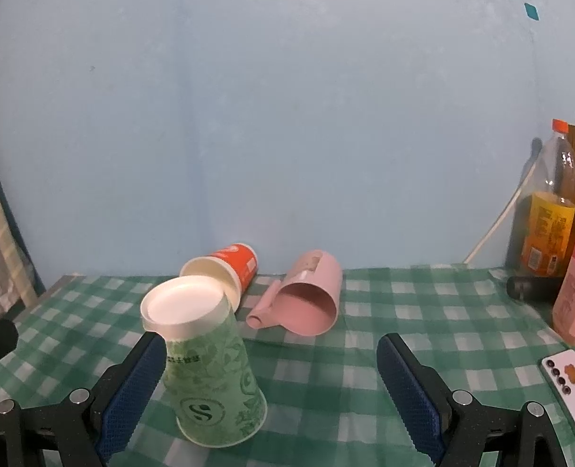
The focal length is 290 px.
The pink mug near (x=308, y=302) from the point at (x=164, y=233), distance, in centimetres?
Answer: 25.8
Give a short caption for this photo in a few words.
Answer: Robot gripper over a checked tablecloth
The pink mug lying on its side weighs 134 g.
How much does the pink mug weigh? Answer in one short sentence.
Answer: The pink mug weighs 134 g.
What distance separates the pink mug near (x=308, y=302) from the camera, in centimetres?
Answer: 37.1
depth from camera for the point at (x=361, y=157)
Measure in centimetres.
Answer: 38.6
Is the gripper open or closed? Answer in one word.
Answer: Open
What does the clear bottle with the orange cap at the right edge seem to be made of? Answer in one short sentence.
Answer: It seems to be made of clear plastic.
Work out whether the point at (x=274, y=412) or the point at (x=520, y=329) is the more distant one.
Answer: point at (x=520, y=329)
